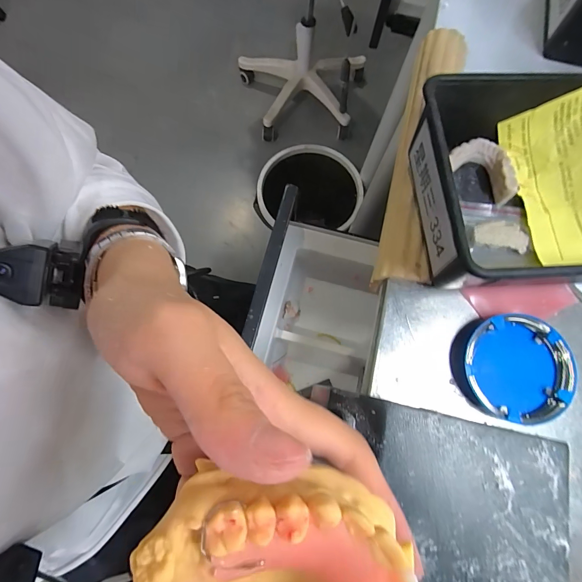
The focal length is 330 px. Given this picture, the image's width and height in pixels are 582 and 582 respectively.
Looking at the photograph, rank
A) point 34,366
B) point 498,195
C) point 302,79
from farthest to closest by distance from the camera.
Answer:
point 302,79, point 498,195, point 34,366

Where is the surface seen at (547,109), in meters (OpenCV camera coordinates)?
(0.204, -0.145, 0.259)

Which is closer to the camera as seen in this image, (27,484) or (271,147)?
(27,484)

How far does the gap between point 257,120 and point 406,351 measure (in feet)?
3.85

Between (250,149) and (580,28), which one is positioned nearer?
(580,28)

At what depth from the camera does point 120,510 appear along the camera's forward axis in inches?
13.76

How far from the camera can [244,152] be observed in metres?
1.23

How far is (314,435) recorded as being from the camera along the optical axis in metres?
0.11

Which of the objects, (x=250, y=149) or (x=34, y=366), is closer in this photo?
(x=34, y=366)

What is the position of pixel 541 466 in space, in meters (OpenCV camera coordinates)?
(0.120, 0.084, 0.156)

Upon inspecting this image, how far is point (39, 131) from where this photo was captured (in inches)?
7.64

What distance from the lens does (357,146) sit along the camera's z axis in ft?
3.99

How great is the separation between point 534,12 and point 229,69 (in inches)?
45.12

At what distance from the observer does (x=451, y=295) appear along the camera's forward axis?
265mm

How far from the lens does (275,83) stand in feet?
4.11

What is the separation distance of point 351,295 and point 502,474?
0.998 ft

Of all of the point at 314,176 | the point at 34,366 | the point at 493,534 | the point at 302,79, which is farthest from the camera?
the point at 302,79

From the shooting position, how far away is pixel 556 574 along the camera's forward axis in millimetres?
145

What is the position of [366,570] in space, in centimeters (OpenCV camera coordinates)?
(1.9, 7.1, 8.3)

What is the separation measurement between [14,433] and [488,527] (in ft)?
0.87

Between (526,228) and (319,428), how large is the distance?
0.26 meters

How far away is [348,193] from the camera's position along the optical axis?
85.6 centimetres

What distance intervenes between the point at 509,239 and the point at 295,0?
151.0cm
